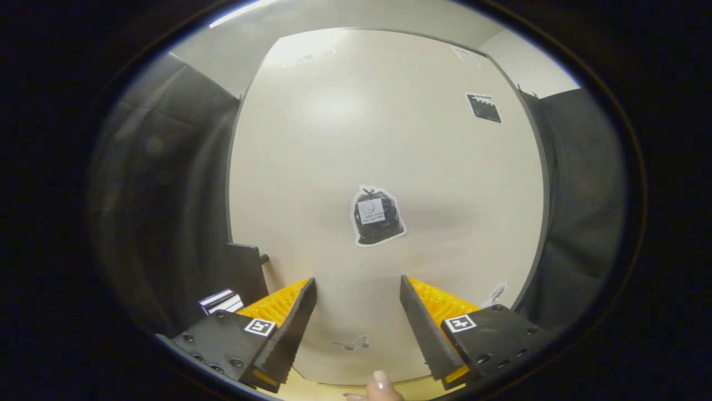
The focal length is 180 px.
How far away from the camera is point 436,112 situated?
0.15 m

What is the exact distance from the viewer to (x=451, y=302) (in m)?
0.09

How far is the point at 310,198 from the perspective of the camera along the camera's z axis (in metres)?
0.16

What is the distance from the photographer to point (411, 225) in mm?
152

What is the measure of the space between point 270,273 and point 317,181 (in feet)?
0.38

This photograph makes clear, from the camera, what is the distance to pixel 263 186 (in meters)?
0.16

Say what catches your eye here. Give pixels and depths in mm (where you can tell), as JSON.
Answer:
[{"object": "black bag", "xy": [378, 216], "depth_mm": 153}, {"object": "dark-printed label", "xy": [484, 107]}, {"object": "shoe cabinet door", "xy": [384, 156], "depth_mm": 154}, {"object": "small knob", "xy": [264, 259]}, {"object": "faint butterfly sticker", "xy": [350, 346]}]

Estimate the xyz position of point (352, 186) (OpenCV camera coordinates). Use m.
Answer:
(-0.007, -0.020, 0.155)

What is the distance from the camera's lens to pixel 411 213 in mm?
152

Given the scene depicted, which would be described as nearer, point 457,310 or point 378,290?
point 457,310

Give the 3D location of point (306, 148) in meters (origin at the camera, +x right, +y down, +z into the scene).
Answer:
(-0.051, -0.064, 0.157)

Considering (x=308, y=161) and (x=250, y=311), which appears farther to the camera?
(x=308, y=161)

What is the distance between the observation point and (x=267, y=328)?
6.1 centimetres

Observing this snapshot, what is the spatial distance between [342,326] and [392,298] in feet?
0.22

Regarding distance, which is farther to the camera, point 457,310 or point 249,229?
point 249,229

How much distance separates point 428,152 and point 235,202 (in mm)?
201

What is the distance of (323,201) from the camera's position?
15.5cm

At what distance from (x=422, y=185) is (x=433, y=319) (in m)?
0.12
